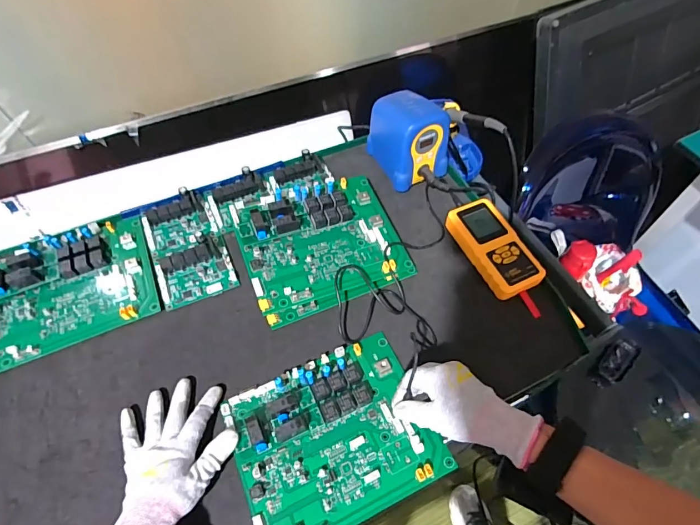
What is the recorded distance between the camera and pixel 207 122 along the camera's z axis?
87.8 cm

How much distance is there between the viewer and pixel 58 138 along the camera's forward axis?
0.843 m

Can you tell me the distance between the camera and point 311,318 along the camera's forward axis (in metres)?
0.505

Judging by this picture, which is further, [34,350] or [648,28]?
[648,28]

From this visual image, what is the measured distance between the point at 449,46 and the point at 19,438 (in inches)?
51.25

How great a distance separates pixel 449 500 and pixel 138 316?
981mm

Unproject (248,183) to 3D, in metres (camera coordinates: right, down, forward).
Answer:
(-0.151, -0.115, 0.616)

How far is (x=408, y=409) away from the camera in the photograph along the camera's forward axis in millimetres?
378

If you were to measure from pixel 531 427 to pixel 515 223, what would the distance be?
1.193ft

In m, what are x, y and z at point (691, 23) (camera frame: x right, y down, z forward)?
(0.832, -0.579, 0.965)

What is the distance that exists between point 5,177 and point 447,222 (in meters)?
0.844

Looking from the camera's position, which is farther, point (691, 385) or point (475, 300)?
point (691, 385)

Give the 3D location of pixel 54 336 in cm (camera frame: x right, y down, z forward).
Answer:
(-35.7, 9.2, 49.8)

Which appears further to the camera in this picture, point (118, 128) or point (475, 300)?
point (118, 128)

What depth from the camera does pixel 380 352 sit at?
470 mm

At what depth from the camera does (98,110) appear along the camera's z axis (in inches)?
33.90

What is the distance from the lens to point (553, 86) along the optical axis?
2.996ft

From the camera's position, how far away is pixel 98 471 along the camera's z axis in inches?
16.13

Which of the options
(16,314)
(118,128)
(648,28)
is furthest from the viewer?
(648,28)

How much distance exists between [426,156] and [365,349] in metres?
0.296

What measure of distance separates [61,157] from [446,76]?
3.385ft

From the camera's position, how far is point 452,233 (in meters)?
0.553

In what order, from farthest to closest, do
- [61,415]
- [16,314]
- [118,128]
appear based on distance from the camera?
[118,128]
[16,314]
[61,415]
